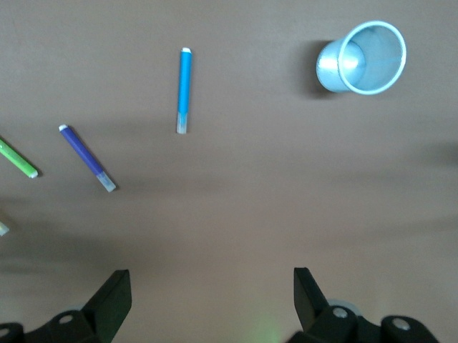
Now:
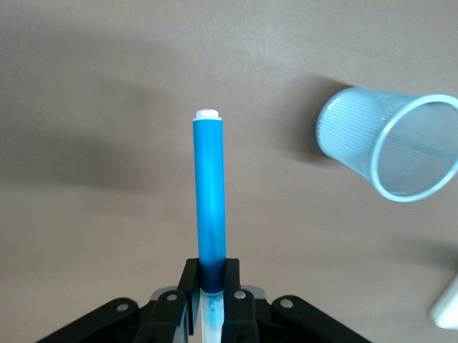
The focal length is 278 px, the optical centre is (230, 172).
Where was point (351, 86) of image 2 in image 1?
[332, 40]
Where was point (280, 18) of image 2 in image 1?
[273, 15]
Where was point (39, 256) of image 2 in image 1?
[167, 193]
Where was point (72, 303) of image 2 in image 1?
[190, 226]
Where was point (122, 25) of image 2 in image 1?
[190, 47]
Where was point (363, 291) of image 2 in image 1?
[404, 199]
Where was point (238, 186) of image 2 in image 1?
[276, 125]
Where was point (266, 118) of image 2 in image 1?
[281, 76]
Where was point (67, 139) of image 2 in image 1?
[173, 116]
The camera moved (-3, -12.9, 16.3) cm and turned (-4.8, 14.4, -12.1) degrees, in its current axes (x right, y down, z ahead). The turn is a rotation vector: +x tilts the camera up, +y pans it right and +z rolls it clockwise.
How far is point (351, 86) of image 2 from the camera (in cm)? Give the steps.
Same point in image 1: (332, 40)
Lens distortion: small
With the camera's turn undone = (332, 40) rotated by (4.8, -14.4, 12.1) degrees = (287, 38)
Shift in x = 287 - 351 = -64 px
Pixels from centre = 287 - 230 = 57 px
Depth = (focal length × move right - pixels from centre × move ahead) / shift = (278 × (-3) - 57 × 16.3) / (-64) = (-834 - 929.1) / (-64) = -1763.1 / (-64) = 27.5 cm
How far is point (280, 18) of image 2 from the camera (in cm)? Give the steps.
Same point in image 1: (273, 15)
Lens distortion: small
With the camera's turn undone = (273, 15) rotated by (4.8, -14.4, 12.1) degrees = (239, -7)
Shift in x = 239 - 280 = -41 px
Pixels from centre = 239 - 230 = 9 px
Depth = (focal length × move right - pixels from centre × move ahead) / shift = (278 × (-3) - 9 × 16.3) / (-41) = (-834 - 146.7) / (-41) = -980.7 / (-41) = 23.9 cm
